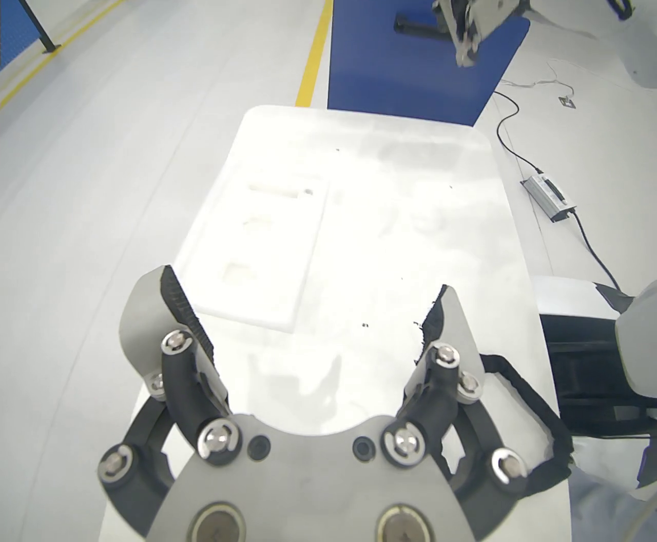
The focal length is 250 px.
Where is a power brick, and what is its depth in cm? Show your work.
Position in the image: (549, 196)
Edges: (532, 175), (566, 218)
Apparent size = √((566 − 532)² + (218 − 175)²) = 55 px
Real size ≈ 28.9 cm
Distance = focal length × real size ÷ apparent size = 250 × 28.9 ÷ 55 = 131.4 cm
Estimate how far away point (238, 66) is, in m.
1.748
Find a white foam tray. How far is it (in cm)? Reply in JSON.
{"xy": [256, 288], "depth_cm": 35.7}
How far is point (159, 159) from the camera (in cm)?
134.0
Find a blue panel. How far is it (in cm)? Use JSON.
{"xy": [411, 67], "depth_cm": 54.7}
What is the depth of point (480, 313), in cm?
38.7
